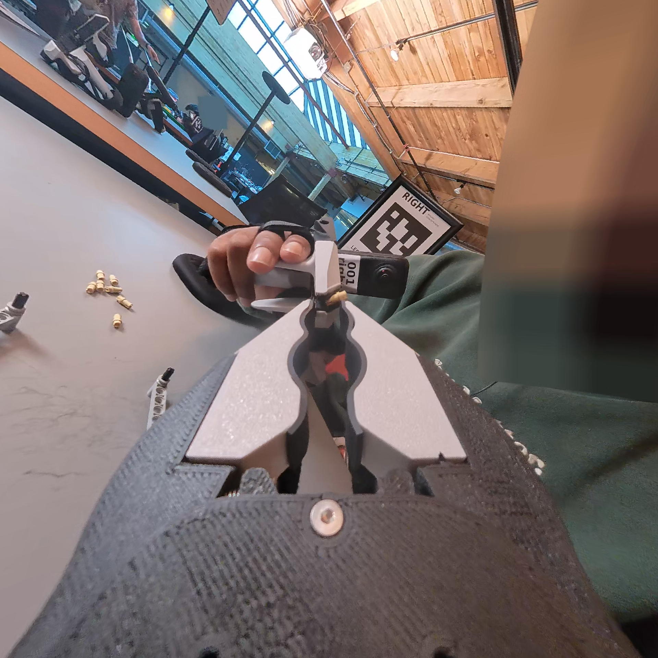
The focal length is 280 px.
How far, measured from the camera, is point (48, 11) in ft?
7.13

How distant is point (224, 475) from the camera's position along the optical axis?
6.0 centimetres

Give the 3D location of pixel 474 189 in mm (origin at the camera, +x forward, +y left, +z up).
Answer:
(4749, -2509, 2397)

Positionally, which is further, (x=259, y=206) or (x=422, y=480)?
(x=259, y=206)

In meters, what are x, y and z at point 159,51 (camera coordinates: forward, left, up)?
(3.914, 2.402, 3.933)

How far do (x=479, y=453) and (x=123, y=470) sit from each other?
82mm

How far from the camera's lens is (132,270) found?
29.4 cm

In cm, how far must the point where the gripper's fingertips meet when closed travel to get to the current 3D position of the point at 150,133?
99.2

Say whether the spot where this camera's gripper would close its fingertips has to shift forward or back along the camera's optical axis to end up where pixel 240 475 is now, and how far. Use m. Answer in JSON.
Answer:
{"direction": "back", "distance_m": 0.090}

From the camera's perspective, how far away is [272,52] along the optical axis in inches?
187.77

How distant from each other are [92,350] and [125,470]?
168 mm

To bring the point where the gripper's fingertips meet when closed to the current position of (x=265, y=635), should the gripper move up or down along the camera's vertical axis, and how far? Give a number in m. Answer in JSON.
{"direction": "down", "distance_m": 0.057}

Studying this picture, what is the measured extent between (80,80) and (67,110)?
198mm

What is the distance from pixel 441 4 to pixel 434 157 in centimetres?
217.9

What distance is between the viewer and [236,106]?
476.5cm

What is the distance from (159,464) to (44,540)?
0.316 feet

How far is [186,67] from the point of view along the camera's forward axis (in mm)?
4365

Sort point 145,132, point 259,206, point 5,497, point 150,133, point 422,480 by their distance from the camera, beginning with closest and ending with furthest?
1. point 422,480
2. point 5,497
3. point 145,132
4. point 150,133
5. point 259,206

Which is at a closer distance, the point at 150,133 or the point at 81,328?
the point at 81,328

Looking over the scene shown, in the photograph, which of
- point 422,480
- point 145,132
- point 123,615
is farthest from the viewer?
point 145,132

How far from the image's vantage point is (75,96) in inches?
17.87

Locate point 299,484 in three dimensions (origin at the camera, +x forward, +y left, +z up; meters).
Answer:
(0.219, 0.024, -0.123)

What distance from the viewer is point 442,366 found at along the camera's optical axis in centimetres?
31.2

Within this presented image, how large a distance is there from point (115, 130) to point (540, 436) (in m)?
0.76

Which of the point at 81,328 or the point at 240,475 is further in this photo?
the point at 81,328

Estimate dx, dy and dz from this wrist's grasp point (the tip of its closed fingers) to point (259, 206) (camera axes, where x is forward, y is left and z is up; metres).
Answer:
(1.140, 0.323, 0.561)

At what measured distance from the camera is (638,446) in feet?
0.68
